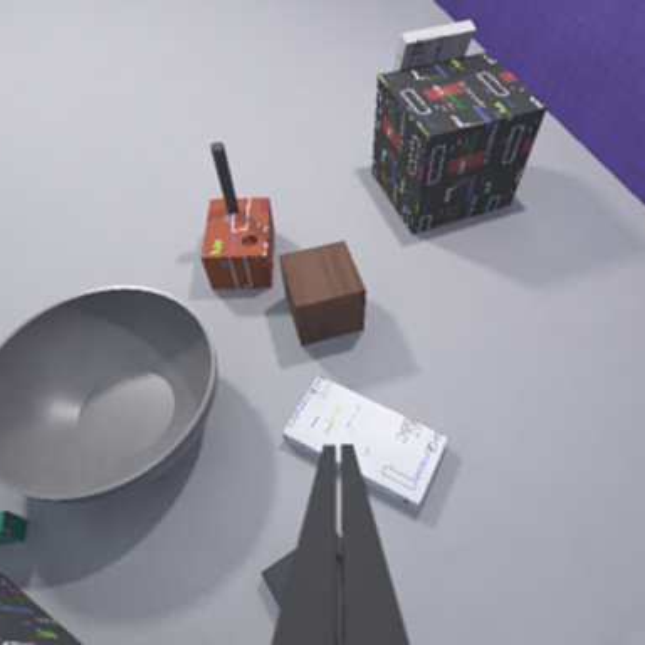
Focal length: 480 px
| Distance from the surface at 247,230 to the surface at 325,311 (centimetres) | 10.5 |
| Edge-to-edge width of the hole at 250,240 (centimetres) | 1.4 |
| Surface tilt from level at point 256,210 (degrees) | 0 |
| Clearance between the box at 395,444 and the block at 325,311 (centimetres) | 3.5 |
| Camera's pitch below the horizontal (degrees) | 55 |
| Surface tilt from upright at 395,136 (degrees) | 0 |
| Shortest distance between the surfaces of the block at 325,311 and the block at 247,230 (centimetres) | 1.5 |
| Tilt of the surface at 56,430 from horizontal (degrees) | 32 |
